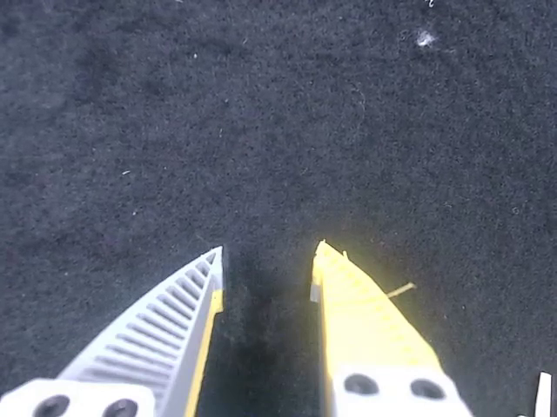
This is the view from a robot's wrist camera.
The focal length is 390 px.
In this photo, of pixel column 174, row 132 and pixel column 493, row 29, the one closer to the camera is pixel column 174, row 132.
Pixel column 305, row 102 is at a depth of 158 mm.
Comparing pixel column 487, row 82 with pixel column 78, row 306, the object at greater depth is pixel column 487, row 82.
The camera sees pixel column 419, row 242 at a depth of 170 mm.
